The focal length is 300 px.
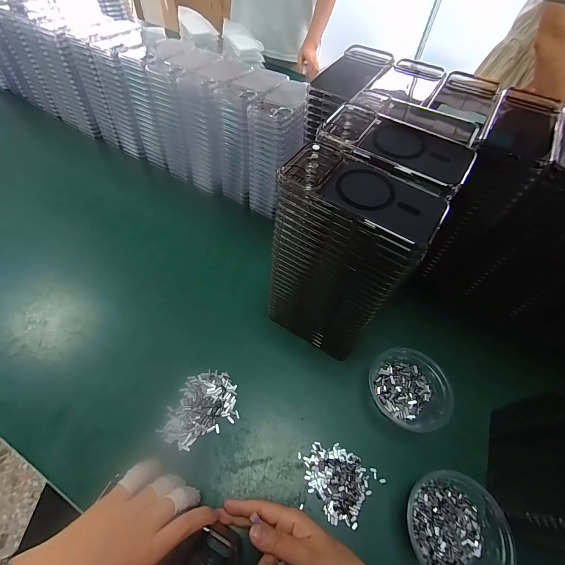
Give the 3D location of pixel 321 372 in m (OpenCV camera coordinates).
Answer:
(0.061, 0.140, 0.471)

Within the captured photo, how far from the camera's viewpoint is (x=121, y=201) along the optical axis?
0.693 metres

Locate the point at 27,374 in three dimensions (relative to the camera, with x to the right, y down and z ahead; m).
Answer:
(-0.375, 0.135, 0.447)

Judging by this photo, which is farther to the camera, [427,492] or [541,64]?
[541,64]

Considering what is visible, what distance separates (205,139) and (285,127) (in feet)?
0.646

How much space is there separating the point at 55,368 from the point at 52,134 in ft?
2.336

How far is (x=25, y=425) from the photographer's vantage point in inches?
16.07

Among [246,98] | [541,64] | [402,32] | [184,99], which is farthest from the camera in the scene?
[402,32]

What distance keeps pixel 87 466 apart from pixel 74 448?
3.1cm

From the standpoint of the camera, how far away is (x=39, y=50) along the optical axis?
68.8 cm

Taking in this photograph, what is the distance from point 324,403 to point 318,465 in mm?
81

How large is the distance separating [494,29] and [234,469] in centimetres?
166.9

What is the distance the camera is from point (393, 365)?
18.17 inches

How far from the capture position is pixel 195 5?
1327mm

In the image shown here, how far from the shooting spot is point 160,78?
57.2 cm

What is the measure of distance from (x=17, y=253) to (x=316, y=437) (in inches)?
24.03

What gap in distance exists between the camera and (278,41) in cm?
99.5

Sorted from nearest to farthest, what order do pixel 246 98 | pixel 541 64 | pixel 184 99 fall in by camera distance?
pixel 246 98 → pixel 184 99 → pixel 541 64

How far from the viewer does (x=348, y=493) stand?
15.08 inches

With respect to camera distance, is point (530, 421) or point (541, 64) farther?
point (541, 64)

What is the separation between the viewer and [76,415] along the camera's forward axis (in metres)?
0.421

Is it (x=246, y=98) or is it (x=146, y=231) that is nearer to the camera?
(x=246, y=98)

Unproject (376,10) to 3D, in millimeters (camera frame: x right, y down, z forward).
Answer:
(381, -1105, 1237)
